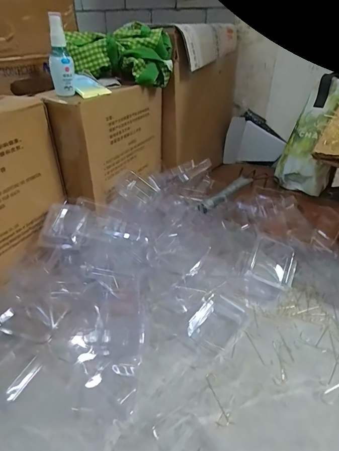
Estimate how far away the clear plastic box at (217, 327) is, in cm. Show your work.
Opposite edges: (235, 300), (197, 346)
Real size ~ 8.6 cm
Size in pixels = sqrt((235 - 197)**2 + (346 - 300)**2) = 60 px
Focal length ~ 310 px
Depth = focal length * real size / size in pixels = 310 * 8.6 / 60 = 44.4 cm
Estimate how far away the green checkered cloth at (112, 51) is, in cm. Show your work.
Opposite edges: (66, 42), (172, 59)
Real size ~ 21.9 cm
Size in pixels = sqrt((172 - 66)**2 + (59 - 42)**2) = 107 px
Depth = focal length * real size / size in pixels = 310 * 21.9 / 107 = 63.4 cm
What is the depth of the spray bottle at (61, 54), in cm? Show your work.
Opposite edges: (58, 12), (61, 96)
Real size ~ 13.8 cm
Size in pixels = sqrt((61 - 58)**2 + (96 - 12)**2) = 84 px
Depth = focal length * real size / size in pixels = 310 * 13.8 / 84 = 50.9 cm
